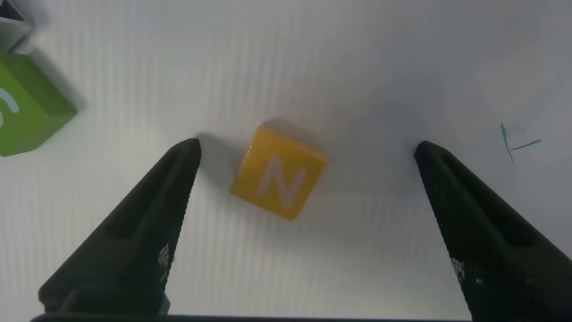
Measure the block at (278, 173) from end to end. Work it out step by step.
Actual span ≈ 3.0 cm
Edge pixels: (262, 207), (294, 140)
Apparent span = sqrt((294 - 262)^2 + (207 - 140)^2) = 74 px
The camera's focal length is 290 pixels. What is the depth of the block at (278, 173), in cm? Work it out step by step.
Depth = focal length * actual span / apparent span = 290 * 3.0 / 74 = 11.8 cm
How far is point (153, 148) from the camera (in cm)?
12.8
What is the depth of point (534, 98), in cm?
11.6
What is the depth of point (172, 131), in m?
0.125
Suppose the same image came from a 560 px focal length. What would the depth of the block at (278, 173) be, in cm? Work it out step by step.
Depth = focal length * actual span / apparent span = 560 * 3.0 / 74 = 22.7 cm
